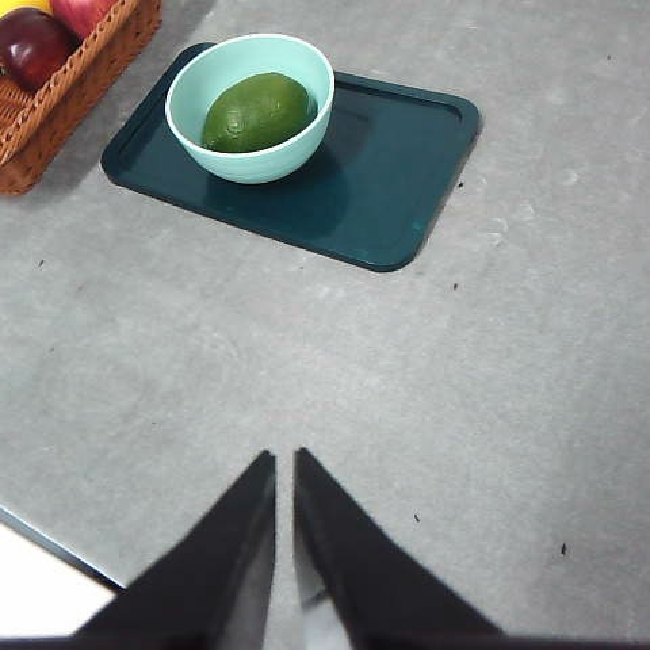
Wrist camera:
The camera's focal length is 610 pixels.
What's the depth to the teal bowl?
[A] 19 cm
[B] 12 cm
[C] 28 cm
[D] 41 cm
[D]
How wide is the teal bowl, so I know how far to open the claw?
[A] 12 cm
[B] 39 cm
[C] 21 cm
[A]
Say the depth of the dark tray.
[A] 23 cm
[B] 45 cm
[C] 182 cm
[D] 91 cm
[B]
